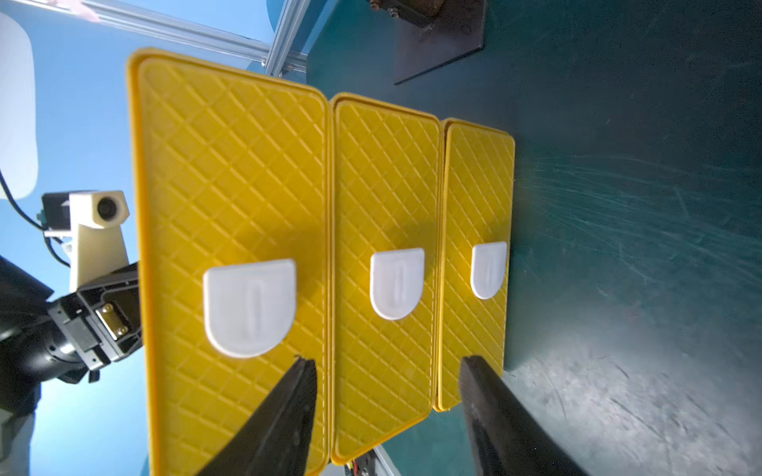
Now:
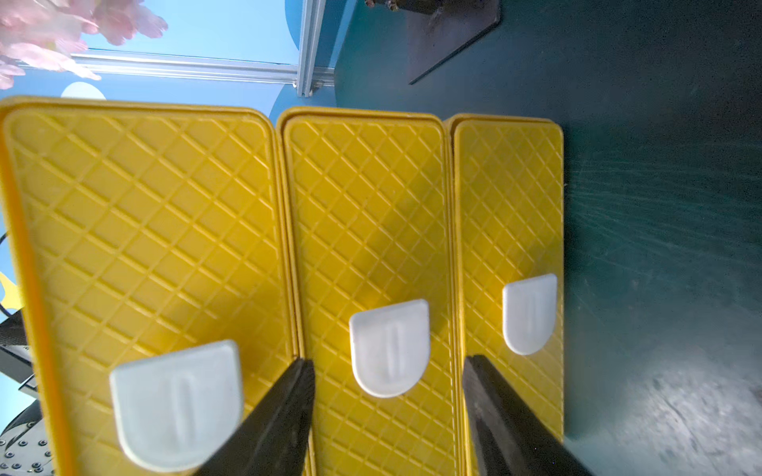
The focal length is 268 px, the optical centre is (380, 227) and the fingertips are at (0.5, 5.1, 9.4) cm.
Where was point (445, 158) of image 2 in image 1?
[440, 148]
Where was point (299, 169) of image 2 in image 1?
[343, 140]
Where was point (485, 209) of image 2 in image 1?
[463, 190]
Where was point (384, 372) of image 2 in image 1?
[391, 299]
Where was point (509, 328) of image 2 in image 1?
[474, 278]
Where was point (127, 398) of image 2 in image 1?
[215, 295]
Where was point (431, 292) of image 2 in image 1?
[424, 246]
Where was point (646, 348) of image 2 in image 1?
[568, 297]
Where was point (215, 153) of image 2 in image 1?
[287, 117]
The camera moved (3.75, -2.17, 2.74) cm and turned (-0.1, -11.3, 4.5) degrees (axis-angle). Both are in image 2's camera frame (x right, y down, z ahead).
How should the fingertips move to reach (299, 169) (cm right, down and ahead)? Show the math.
Match in image 1: (343, 140)
Lens distortion: small
Corrected for the turn = (343, 140) rotated by (0.1, 11.3, -4.5) degrees = (389, 141)
Disparity in x = 389 - 299 = 90 px
Pixels from centre = 389 - 380 = 9 px
Depth = (focal length · move right - pixels from centre · move ahead) / disparity = (268 · 3.75 - 9 · 2.74) / 90 = (1005 - 24.66) / 90 = 980.34 / 90 = 10.9 cm
Right of the camera = (x - centre x) · depth / focal length = (299 - 380) · 10.9 / 268 = -3.3 cm
Down from the camera = (y - centre y) · depth / focal length = (169 - 227) · 10.9 / 268 = -2.4 cm
From the fingertips = (right, down, depth) - fingertips = (-3.3, -2.4, 10.9) - (0.5, 5.1, 9.4) = (-3.8, -7.5, 1.5) cm
Between the fingers? no
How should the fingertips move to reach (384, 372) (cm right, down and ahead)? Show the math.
Match in image 1: (391, 299)
Lens distortion: small
Corrected for the turn = (391, 299) rotated by (0.1, 11.3, -4.5) degrees = (451, 297)
Disparity in y = 297 - 372 = -75 px
Pixels from centre = 297 - 227 = 70 px
Depth = (focal length · move down - pixels from centre · move ahead) / disparity = (268 · (-2.17) - 70 · 2.74) / (-75) = (-581.56 - 191.8) / (-75) = -773.36 / (-75) = 10.3 cm
Right of the camera ≈ 0.1 cm
Down from the camera ≈ 5.2 cm
From the fingertips = (right, down, depth) - fingertips = (0.1, 5.2, 10.3) - (0.5, 5.1, 9.4) = (-0.4, 0.1, 0.9) cm
Between the fingers? maybe
